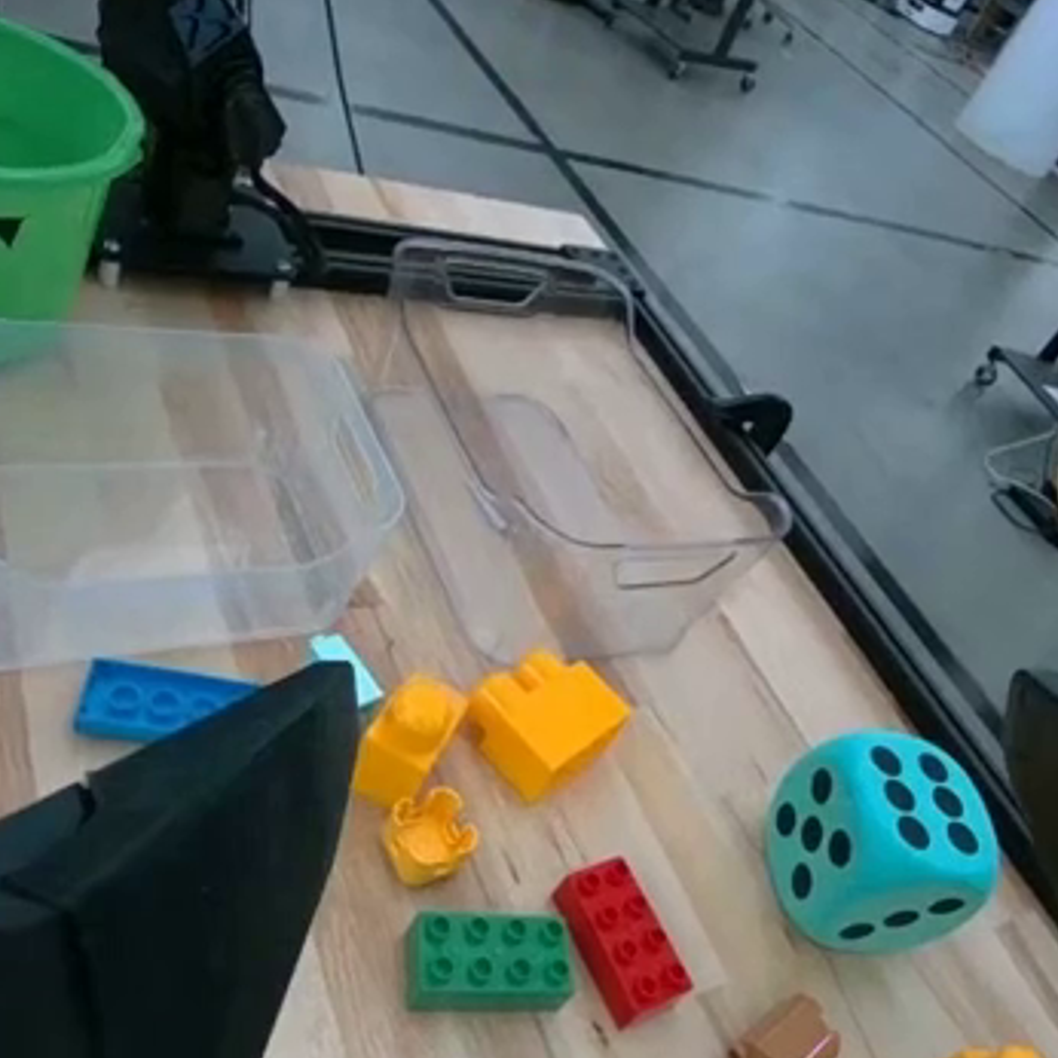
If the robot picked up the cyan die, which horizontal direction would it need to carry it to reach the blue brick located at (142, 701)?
Left
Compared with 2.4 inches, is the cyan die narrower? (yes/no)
No
